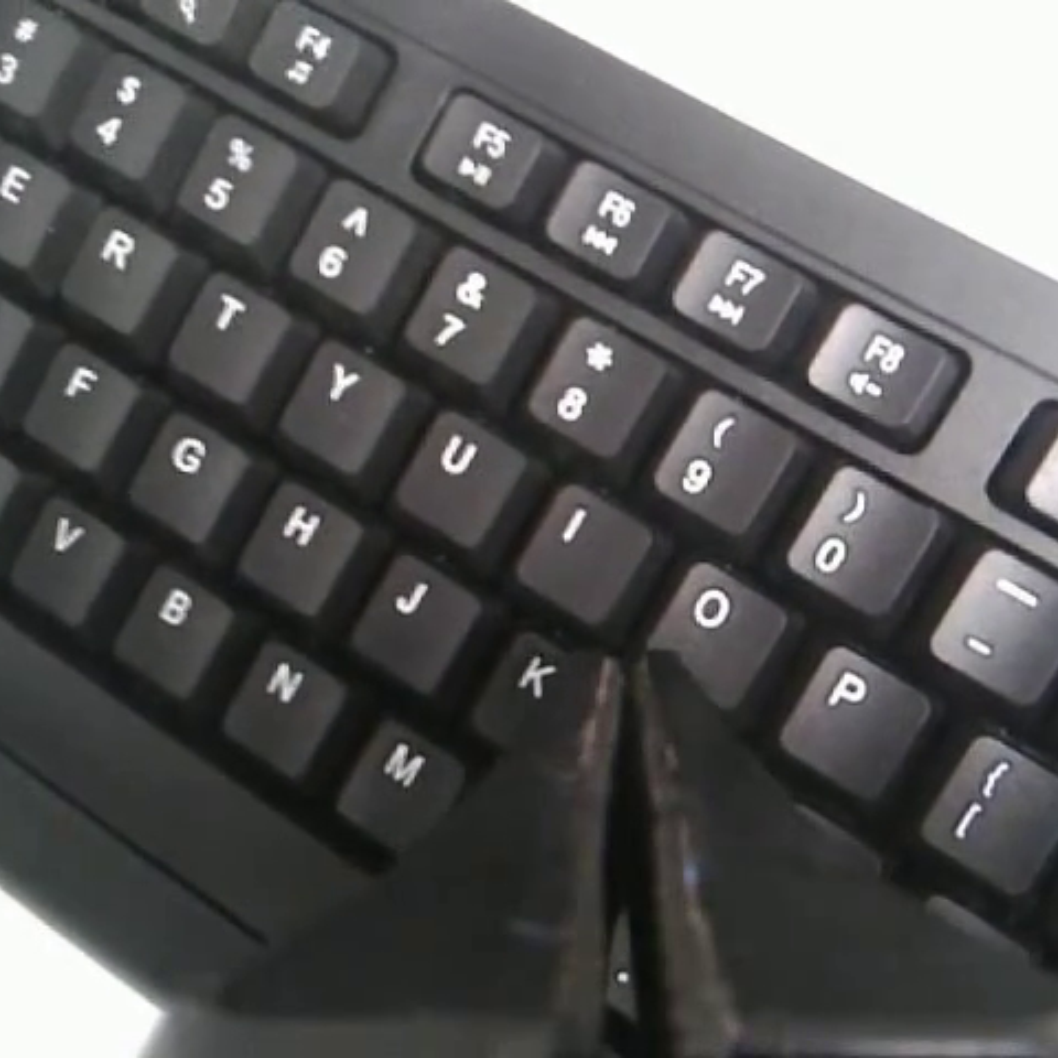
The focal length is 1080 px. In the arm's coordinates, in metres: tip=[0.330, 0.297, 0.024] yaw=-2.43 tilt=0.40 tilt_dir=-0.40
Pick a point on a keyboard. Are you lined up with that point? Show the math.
Keyboard: pixel (380, 358)
Where the gripper would land: (643, 757)
Error right in the image ~ -0.038 m
Error up in the image ~ 0.050 m
Image right, in the arm's axes = (cos(yaw), sin(yaw)) = (cos(-2.43), sin(-2.43)) = (-0.757, -0.653)
Image up, in the arm's axes = (-sin(yaw), cos(yaw)) = (0.653, -0.757)
Move = error right * image right + error up * image up = -0.038 * (-0.757, -0.653) + 0.050 * (0.653, -0.757) = (0.061, -0.013) m
New position = tip + move = (0.330, 0.297) + (0.061, -0.013) = (0.391, 0.284) m
Distance to move = sqrt(0.061**2 + (-0.013)**2) = 0.062 m
Lined up (within 0.02 m)? 0.062 >= 0.02, so no
